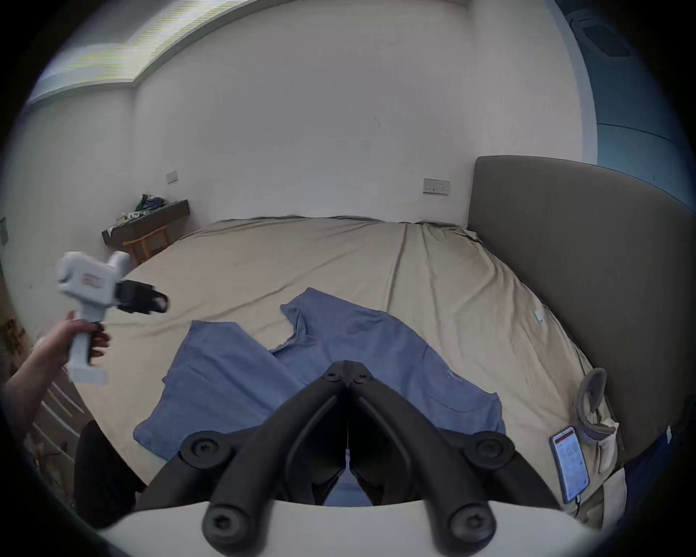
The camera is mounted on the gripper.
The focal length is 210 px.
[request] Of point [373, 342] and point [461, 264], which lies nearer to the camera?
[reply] point [373, 342]
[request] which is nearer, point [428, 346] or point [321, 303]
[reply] point [428, 346]
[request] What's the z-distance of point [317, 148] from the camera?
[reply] 1.155 m
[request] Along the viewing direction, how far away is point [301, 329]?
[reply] 0.469 m
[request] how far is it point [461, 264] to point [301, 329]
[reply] 0.681 m
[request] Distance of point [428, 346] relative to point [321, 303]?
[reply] 0.298 m
